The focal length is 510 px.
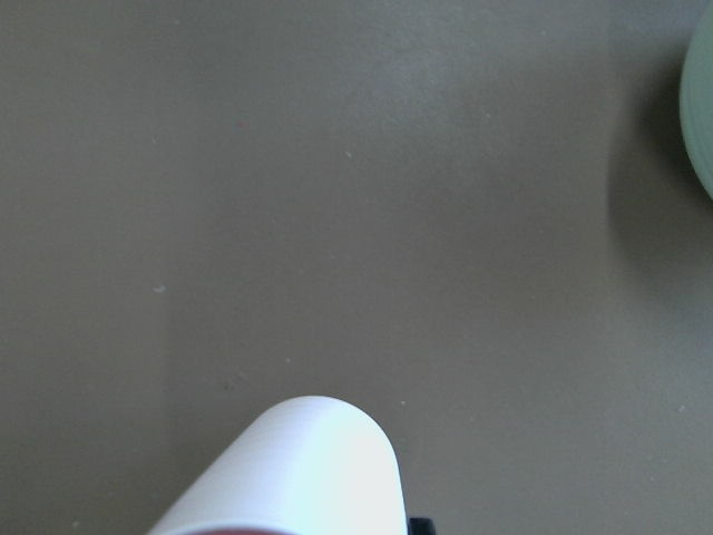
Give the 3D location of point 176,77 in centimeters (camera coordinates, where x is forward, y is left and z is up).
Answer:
(20.7, 7.3, 7.6)

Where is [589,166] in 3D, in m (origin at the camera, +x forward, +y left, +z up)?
(0.209, -0.094, 0.040)

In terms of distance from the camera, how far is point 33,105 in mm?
204

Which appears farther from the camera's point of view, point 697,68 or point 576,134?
point 576,134

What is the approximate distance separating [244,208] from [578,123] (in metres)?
0.140

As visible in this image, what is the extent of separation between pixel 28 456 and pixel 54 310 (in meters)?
0.056

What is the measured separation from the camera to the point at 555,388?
0.663 feet

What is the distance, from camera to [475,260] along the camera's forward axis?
0.205 m

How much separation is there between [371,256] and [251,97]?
8.0cm

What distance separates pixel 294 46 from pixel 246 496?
6.73 inches

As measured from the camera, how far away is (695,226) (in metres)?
0.208

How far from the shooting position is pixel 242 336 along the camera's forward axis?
0.200 meters

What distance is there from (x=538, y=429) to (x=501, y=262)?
0.219ft

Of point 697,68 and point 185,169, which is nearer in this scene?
point 697,68

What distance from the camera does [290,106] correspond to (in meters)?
0.207

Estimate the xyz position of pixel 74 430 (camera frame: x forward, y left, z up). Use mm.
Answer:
(196, 108, -63)

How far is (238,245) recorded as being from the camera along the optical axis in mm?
203

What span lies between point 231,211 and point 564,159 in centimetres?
13.6

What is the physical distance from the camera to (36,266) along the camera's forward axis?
0.200 metres

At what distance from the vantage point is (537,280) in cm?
20.5

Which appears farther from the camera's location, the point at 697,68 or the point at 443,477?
the point at 443,477
